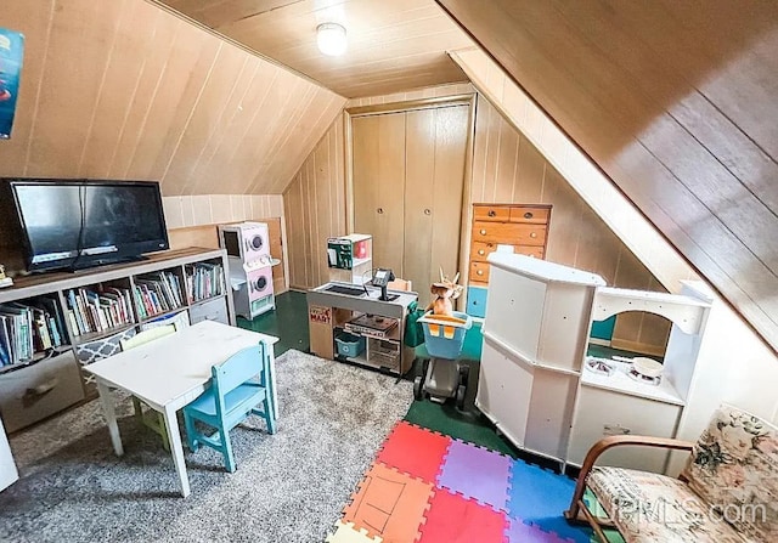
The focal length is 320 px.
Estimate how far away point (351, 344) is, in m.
2.96
